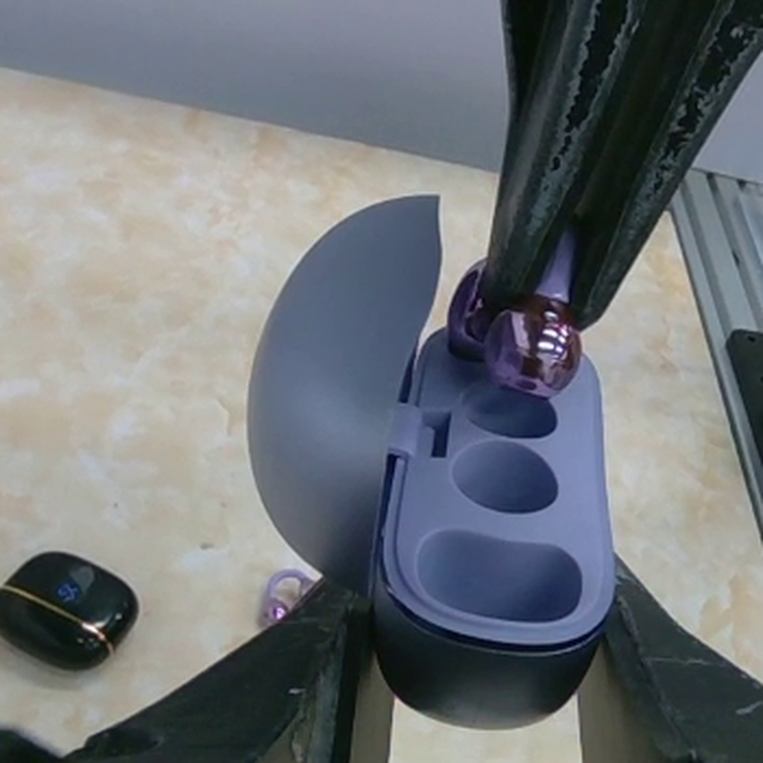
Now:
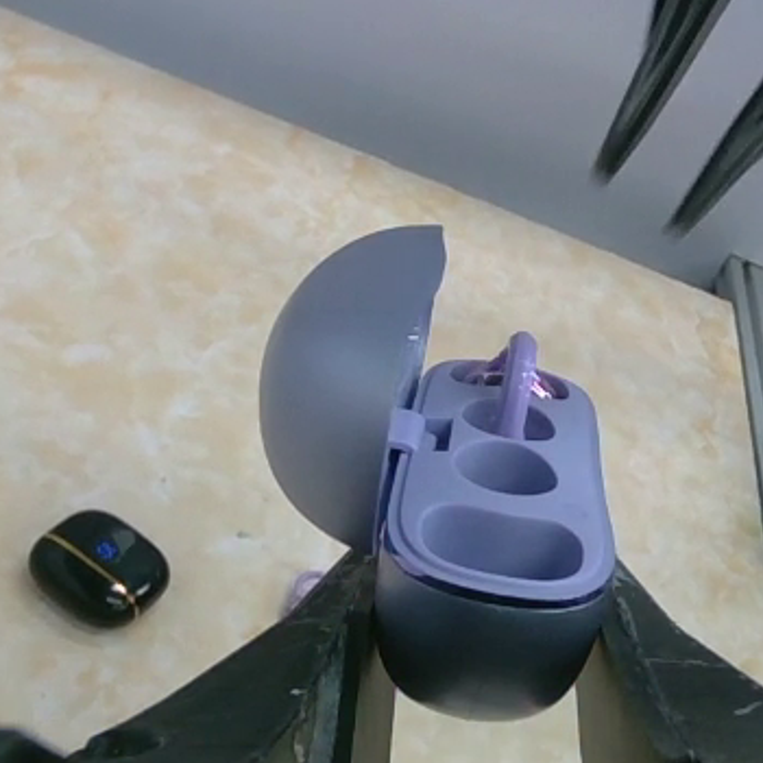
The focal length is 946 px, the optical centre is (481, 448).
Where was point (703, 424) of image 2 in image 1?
[657, 342]
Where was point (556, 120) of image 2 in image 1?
[459, 54]
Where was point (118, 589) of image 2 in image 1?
[88, 629]
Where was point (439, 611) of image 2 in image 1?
moved
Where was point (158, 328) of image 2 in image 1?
[83, 348]
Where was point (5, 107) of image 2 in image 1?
out of view
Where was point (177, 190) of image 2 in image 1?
[79, 200]
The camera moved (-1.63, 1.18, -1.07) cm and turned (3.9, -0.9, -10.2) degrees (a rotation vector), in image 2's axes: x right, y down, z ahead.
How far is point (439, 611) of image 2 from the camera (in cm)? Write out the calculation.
Same point in image 1: it moved, so can't triangulate
Depth by eye ≈ 10.1 cm
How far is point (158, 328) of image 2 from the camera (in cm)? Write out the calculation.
Same point in image 1: (83, 348)
Lens distortion: small
Corrected for the turn = (83, 348) rotated by (-3.9, 0.9, 10.2) degrees = (121, 346)
Disparity in x = 121 - 158 = -37 px
Pixels from centre = 121 - 481 = -360 px
Depth = (focal length · move right - pixels from centre · move ahead) / disparity = (946 · (-1.63) - (-360) · (-1.07)) / (-37) = (-1541.98 - 385.2) / (-37) = -1927.18 / (-37) = 52.1 cm
